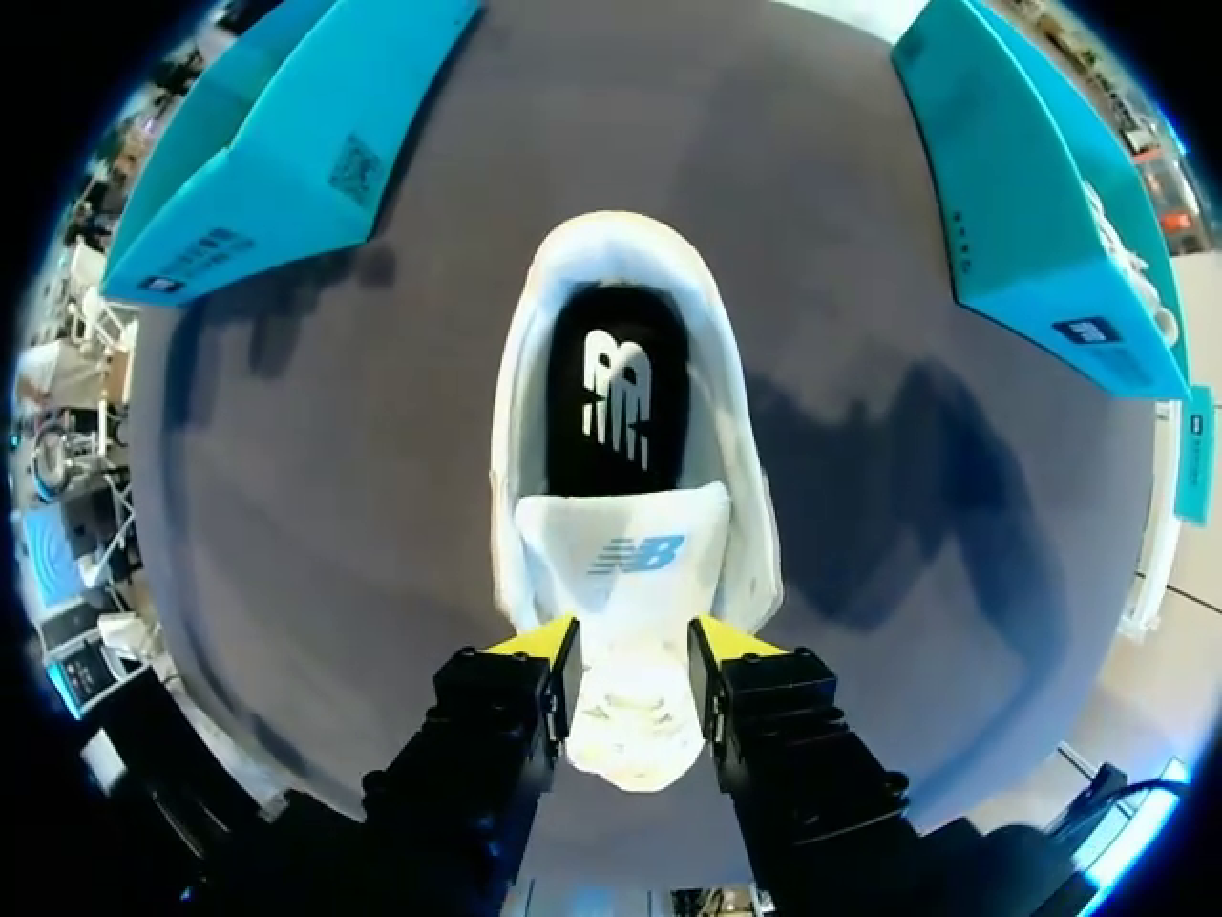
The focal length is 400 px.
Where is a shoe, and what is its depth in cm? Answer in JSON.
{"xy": [634, 524], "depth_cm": 11.4}
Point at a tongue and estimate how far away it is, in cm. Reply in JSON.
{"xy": [631, 564], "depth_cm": 11.7}
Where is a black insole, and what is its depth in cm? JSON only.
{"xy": [617, 371], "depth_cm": 16.7}
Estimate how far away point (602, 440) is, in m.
0.17
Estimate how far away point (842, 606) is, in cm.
22.7
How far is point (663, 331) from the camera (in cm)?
16.4
